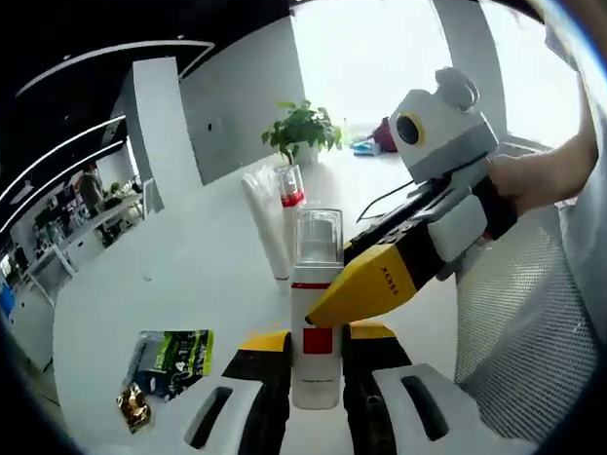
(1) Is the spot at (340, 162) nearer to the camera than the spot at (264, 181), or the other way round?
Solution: spot at (264, 181)
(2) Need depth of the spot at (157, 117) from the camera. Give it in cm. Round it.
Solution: 191
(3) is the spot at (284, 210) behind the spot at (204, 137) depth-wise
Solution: No
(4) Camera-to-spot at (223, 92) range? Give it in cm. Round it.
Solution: 250
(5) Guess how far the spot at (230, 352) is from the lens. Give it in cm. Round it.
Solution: 22
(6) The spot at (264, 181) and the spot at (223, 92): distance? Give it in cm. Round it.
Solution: 326
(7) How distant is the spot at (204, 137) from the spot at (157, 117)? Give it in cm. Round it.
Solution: 115
